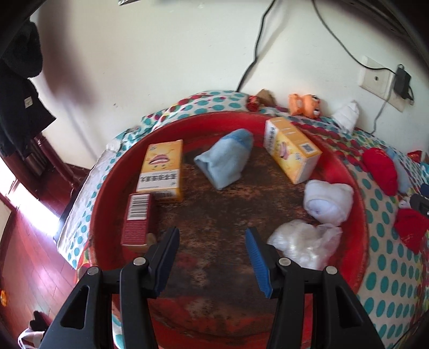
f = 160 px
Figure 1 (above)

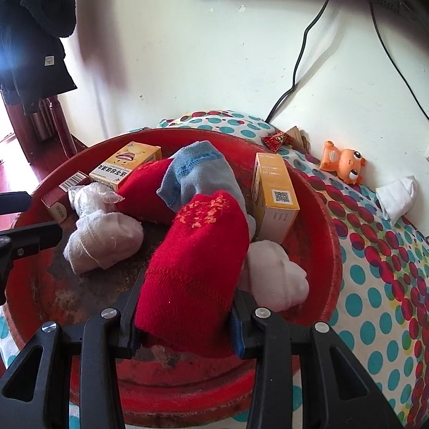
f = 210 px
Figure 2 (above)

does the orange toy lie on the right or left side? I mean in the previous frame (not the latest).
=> right
